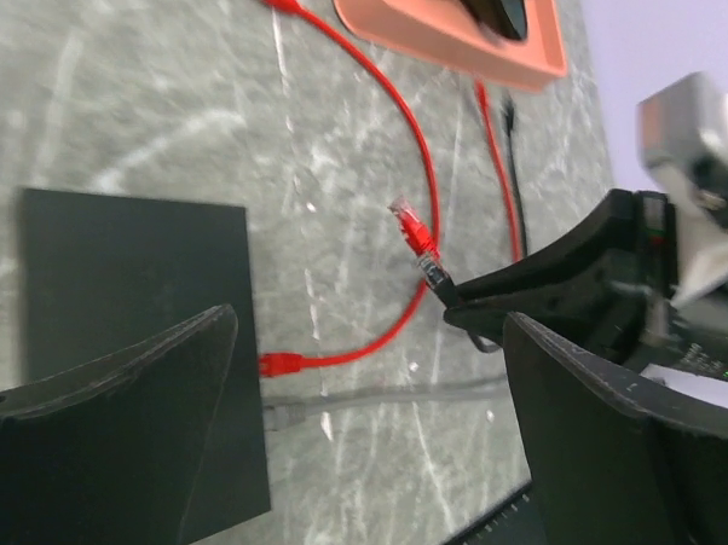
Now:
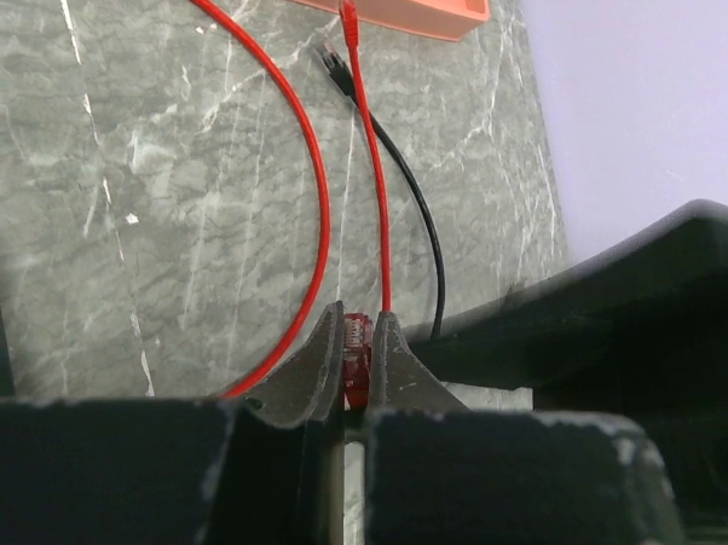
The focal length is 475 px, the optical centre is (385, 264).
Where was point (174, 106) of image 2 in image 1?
[338, 130]
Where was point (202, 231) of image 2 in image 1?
[353, 222]
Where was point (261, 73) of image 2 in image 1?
[394, 109]
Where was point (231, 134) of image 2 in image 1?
[374, 154]
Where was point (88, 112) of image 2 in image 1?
[289, 130]
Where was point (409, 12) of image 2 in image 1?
[502, 67]
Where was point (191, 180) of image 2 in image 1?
[347, 184]
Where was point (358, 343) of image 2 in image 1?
on the gripper
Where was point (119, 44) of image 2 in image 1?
[308, 84]
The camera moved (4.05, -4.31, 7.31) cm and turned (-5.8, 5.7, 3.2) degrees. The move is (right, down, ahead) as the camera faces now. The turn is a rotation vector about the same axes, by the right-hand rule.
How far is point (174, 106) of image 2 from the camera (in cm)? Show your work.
Same point in image 1: (338, 130)
Lens distortion: small
Corrected for the turn = (338, 130) rotated by (5.8, -5.7, -3.2) degrees = (278, 78)
Shift in x = 278 - 174 = 104 px
Pixels from centre = 278 - 385 = -107 px
Depth = (focal length · move right - pixels from centre · move ahead) / shift = (475 · 4.05 - (-107) · 7.31) / 104 = (1923.75 - (-782.17)) / 104 = 2705.92 / 104 = 26.0 cm
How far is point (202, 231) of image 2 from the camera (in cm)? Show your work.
Same point in image 1: (353, 222)
Lens distortion: small
Corrected for the turn = (353, 222) rotated by (5.8, -5.7, -3.2) degrees = (300, 175)
Shift in x = 300 - 202 = 98 px
Pixels from centre = 300 - 385 = -85 px
Depth = (focal length · move right - pixels from centre · move ahead) / shift = (475 · 4.05 - (-85) · 7.31) / 98 = (1923.75 - (-621.35)) / 98 = 2545.1 / 98 = 26.0 cm
